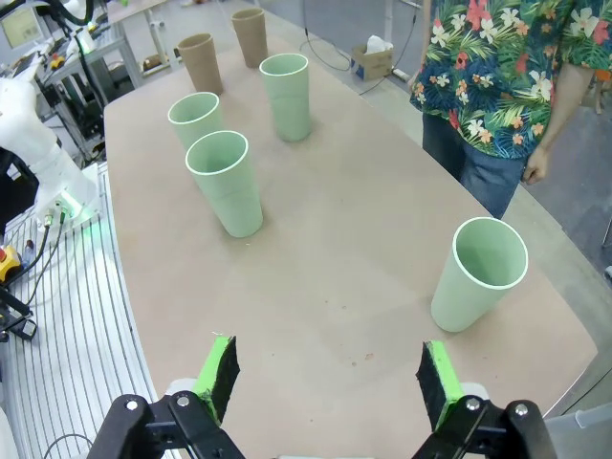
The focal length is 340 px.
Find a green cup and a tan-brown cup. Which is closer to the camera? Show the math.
Green cup: at (217, 160), depth ≈ 48.9 cm
Tan-brown cup: at (196, 50), depth ≈ 67.3 cm
Depths: 48.9 < 67.3
Closer to the camera: green cup
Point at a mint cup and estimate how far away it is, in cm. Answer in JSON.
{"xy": [488, 262], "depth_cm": 37.4}
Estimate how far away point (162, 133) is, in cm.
75.1
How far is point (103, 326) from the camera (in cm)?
63.5
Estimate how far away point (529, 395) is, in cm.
36.2
